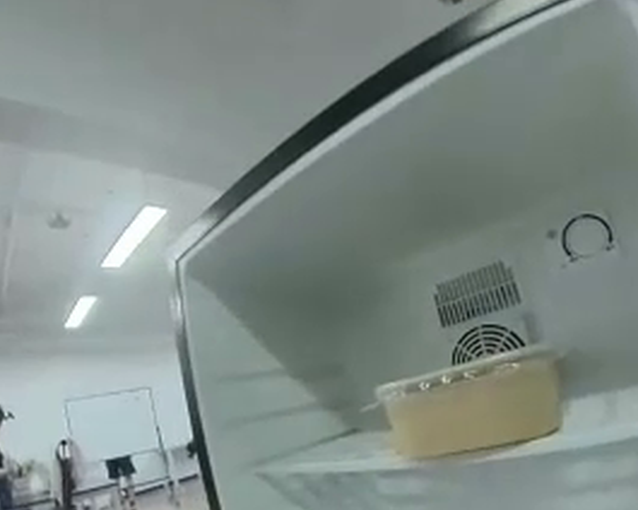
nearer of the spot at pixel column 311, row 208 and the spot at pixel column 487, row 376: the spot at pixel column 487, row 376
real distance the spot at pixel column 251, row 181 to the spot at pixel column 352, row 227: 9.4 cm
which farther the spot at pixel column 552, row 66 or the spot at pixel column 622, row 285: the spot at pixel column 622, row 285
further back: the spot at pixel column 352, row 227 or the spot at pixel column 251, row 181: the spot at pixel column 352, row 227
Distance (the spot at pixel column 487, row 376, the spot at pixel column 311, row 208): 17.2 cm
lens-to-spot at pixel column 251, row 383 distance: 31.6 cm
